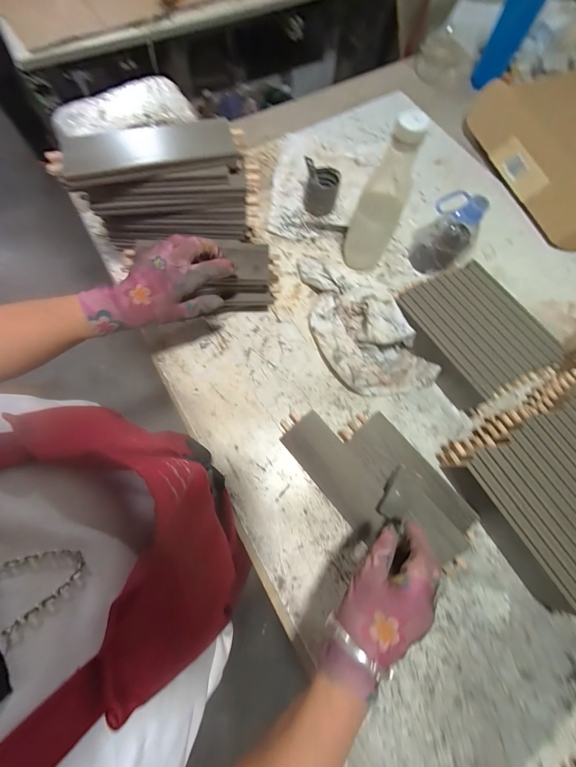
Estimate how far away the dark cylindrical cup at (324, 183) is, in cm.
54.4
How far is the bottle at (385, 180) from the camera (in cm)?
42.2
